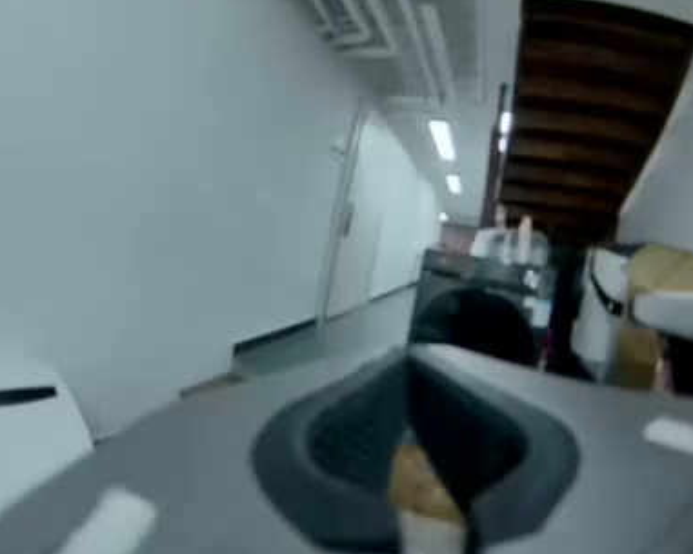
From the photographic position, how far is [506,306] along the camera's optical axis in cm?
103.8

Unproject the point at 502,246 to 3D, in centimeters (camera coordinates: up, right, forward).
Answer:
(18.9, 111.9, 176.2)

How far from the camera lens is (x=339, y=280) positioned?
8.560 feet

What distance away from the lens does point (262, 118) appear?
1370 mm

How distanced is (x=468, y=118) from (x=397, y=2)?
1.680m

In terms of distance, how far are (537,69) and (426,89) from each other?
1.182m

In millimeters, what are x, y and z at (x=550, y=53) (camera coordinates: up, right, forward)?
(1383, 1256, 1041)

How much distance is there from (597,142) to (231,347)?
301.3 cm

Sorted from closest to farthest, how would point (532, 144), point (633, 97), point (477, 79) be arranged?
1. point (633, 97)
2. point (532, 144)
3. point (477, 79)

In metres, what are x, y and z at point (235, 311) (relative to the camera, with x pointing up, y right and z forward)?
(-0.212, -0.645, 1.625)

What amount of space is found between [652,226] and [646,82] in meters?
1.113

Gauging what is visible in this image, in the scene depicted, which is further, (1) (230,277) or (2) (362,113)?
(2) (362,113)

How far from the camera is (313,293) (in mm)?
2307

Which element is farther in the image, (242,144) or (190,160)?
(242,144)

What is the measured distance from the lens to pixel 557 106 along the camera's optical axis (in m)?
1.362

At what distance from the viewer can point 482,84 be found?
5.605 ft

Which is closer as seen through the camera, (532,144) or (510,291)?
(510,291)

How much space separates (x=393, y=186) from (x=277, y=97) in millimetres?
2134

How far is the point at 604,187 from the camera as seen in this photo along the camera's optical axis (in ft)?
5.276

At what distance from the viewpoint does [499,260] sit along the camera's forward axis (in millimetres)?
1008

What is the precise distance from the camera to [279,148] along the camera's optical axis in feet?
5.082

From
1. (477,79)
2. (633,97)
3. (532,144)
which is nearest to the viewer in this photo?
(633,97)

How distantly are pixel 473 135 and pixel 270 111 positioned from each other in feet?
8.737
